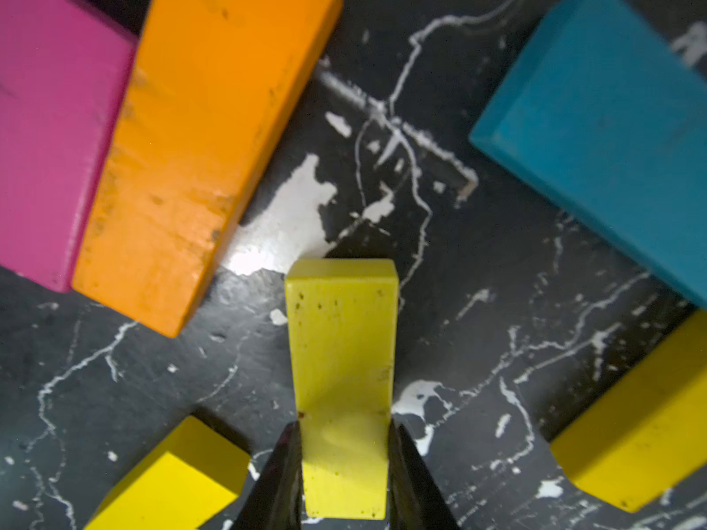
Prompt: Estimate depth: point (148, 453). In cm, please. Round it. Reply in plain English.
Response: From where the picture was taken, point (148, 453) is about 12 centimeters away.

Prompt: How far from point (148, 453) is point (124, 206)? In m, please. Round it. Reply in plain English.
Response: From point (124, 206) to point (148, 453) it is 0.10 meters.

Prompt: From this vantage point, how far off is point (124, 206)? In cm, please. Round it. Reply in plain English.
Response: The depth of point (124, 206) is 7 centimeters.

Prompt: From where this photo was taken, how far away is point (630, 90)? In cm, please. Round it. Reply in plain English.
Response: Looking through the camera, point (630, 90) is about 6 centimeters away.

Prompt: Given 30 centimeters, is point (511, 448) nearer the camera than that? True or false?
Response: True.

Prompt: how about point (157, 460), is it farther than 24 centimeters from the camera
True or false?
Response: False.

